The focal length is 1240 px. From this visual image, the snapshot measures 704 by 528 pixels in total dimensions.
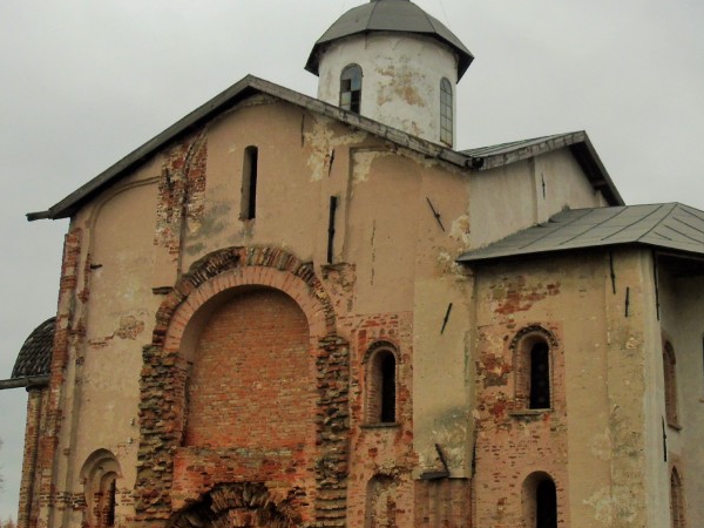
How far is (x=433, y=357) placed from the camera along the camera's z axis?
17489 millimetres

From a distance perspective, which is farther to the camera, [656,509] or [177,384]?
[177,384]

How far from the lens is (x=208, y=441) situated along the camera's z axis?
1950 centimetres

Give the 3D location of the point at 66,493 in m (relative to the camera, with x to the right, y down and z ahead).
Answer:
(-4.57, 3.67, 20.15)

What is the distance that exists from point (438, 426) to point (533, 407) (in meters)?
1.34

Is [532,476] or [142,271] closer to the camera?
[532,476]

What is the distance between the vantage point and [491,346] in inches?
680

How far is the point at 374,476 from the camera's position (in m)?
17.5

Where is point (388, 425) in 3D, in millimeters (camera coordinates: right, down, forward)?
(526, 2288, 17621)

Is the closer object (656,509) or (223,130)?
(656,509)

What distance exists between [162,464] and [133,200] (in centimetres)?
457

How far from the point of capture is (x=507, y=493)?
16547 millimetres

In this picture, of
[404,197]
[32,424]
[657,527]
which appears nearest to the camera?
[657,527]

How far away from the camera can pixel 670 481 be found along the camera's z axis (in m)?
16.7

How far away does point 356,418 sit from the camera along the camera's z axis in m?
18.0

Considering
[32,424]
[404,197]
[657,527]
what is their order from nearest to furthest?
[657,527]
[404,197]
[32,424]

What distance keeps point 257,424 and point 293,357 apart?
1.16 m

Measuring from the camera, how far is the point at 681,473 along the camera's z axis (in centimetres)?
1731

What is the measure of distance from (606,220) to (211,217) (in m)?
6.29

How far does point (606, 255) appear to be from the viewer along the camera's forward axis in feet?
55.5

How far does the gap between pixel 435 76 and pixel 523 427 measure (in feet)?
29.6

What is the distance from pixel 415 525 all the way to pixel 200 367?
492 centimetres

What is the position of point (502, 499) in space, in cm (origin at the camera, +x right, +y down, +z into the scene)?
(202, 315, 1657)
